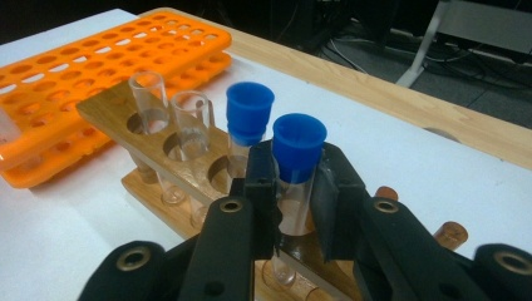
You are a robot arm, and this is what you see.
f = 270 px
For a 3 cm opening, is the blue cap at (x=300, y=131) narrow enough? (Y/N)
Answer:
Y
Longest visible extent of the blue cap at (x=300, y=131) (cm)?
Answer:
approximately 1.9 cm
